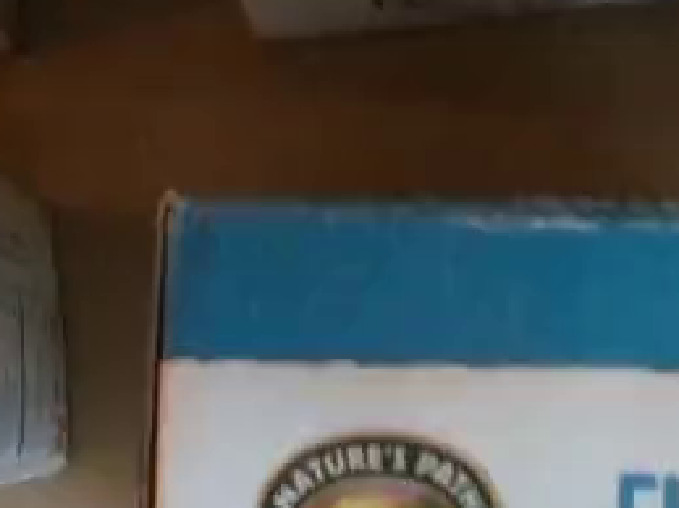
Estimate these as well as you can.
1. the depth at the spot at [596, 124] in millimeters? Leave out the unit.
392
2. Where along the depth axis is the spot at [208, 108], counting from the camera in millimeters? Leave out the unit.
394
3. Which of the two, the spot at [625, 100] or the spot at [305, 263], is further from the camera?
spot at [625, 100]
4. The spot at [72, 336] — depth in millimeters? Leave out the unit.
390
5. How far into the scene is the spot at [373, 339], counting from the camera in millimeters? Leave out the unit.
192
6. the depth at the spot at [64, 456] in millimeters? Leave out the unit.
383
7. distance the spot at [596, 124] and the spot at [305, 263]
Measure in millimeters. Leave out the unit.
214
